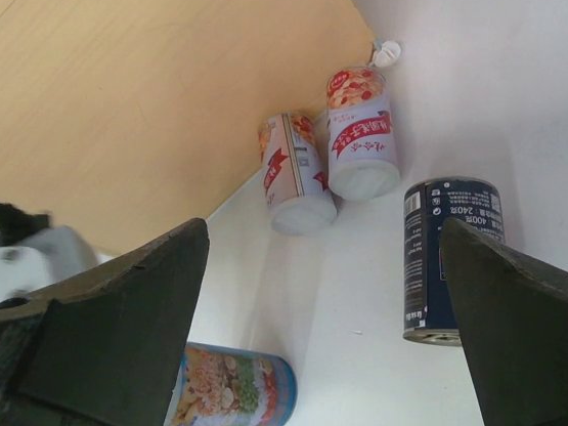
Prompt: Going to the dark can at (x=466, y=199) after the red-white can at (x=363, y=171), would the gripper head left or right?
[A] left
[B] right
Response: B

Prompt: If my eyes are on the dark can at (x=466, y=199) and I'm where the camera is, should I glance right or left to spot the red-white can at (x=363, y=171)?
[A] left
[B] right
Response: A

